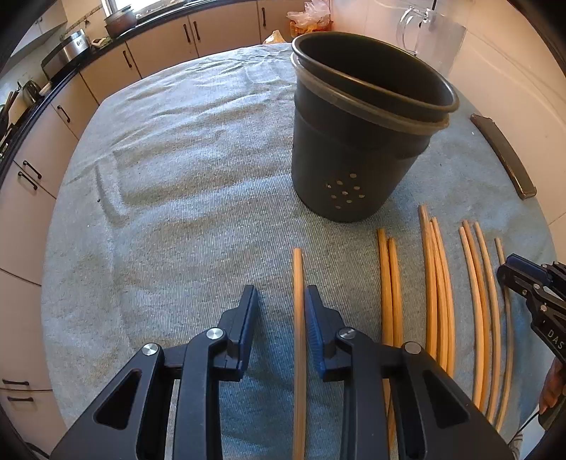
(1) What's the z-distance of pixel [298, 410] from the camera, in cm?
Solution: 9.9 centimetres.
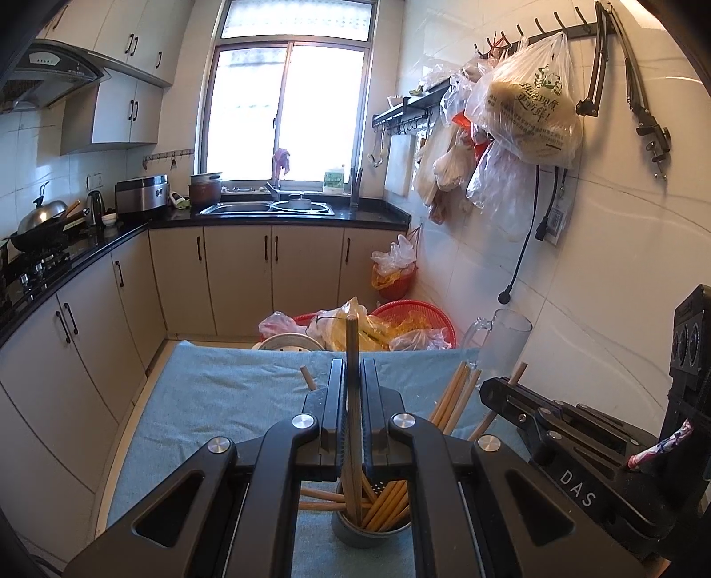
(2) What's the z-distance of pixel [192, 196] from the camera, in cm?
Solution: 141.1 centimetres.
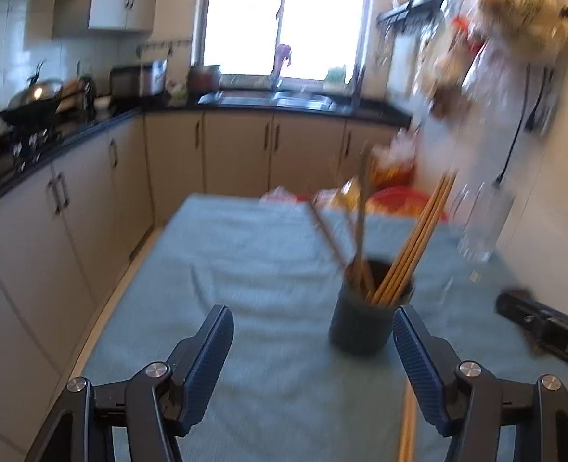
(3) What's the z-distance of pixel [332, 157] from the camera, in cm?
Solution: 150.1 centimetres.
